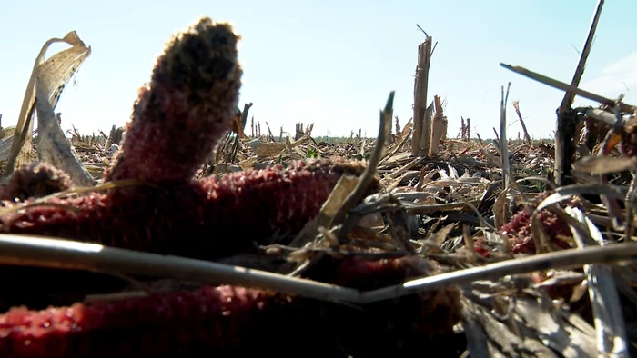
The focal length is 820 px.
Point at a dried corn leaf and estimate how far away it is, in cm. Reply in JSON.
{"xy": [50, 91], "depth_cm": 40.1}
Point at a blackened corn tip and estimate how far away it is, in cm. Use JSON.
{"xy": [200, 57], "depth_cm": 25.2}
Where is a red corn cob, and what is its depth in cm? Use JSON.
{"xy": [183, 106], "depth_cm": 25.5}
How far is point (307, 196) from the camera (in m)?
0.301
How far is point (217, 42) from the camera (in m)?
0.254
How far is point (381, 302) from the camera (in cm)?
25.8
